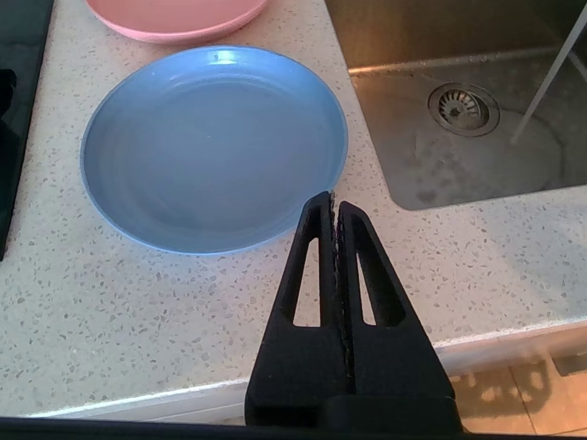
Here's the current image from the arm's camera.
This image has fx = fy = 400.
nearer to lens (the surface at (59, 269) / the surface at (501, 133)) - The surface at (59, 269).
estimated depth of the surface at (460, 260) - 11.1 in.
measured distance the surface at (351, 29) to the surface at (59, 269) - 20.9 in.
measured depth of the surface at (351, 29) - 23.9 in.
